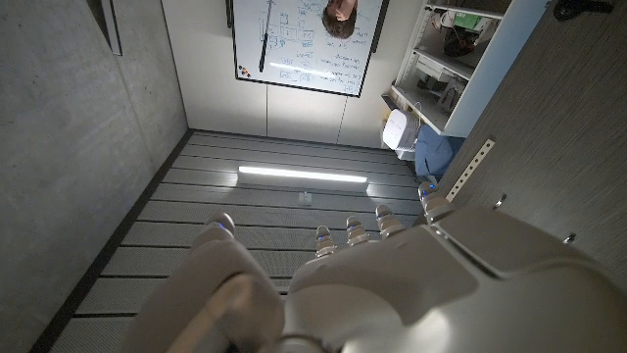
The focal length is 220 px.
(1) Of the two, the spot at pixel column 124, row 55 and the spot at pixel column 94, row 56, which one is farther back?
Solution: The spot at pixel column 124, row 55 sits farther back.
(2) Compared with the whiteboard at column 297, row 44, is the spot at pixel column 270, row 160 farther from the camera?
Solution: yes
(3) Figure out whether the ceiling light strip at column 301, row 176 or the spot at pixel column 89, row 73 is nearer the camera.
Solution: Looks like the spot at pixel column 89, row 73.
